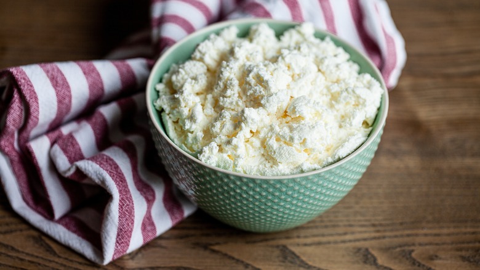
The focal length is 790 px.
Question: Roughly how long would you say the bowl rim at 261,177 is?
Answer: Roughly 15.2 centimeters

Question: Please work out how wide the green bowl at 259,190 is.
Answer: Roughly 13.3 centimeters

Question: Please, the length of the cottage cheese at 268,102?
Answer: Roughly 13.7 centimeters

